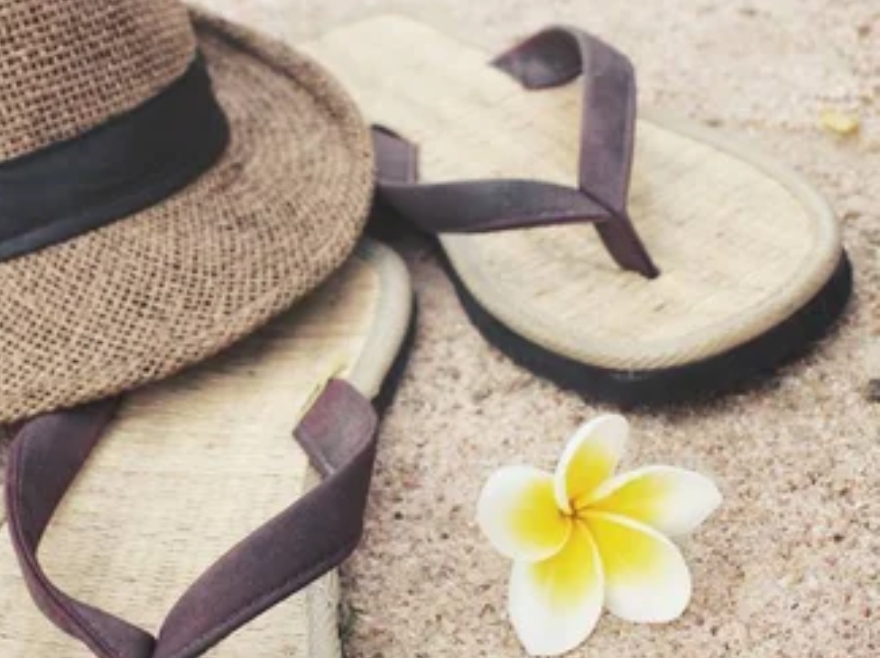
The real width of the plumeria flower is roughly 54 millimetres.
The physical length of the white flower petal @ (659, 499) comes to roughly 34 millimetres.
The distance from the camera to the white flower petal @ (659, 499) is 494 millimetres.
The z-distance from the camera to the dark brown sandal strap @ (223, 580) is 447 millimetres.
The plumeria flower is at a depth of 497 millimetres.
